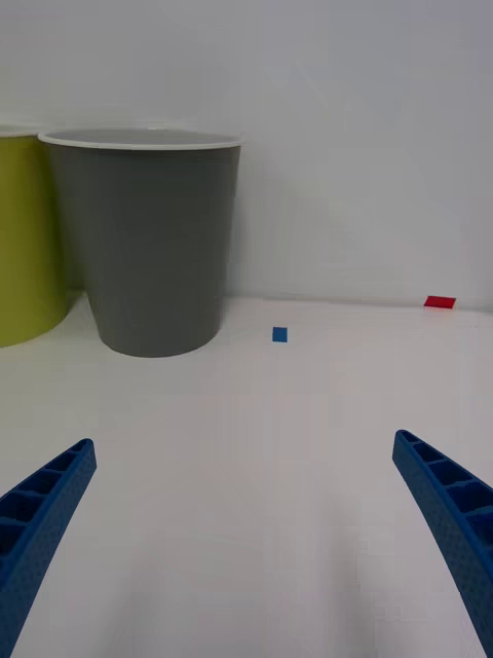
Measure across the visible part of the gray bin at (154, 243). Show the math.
True span ≈ 28.0 cm
Edges: (133, 356), (139, 129)
Span in pixels = sqrt((139 - 133)^2 + (356 - 129)^2) = 227 px
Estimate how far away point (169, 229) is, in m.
0.386
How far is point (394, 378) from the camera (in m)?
0.457
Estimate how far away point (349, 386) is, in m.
0.441
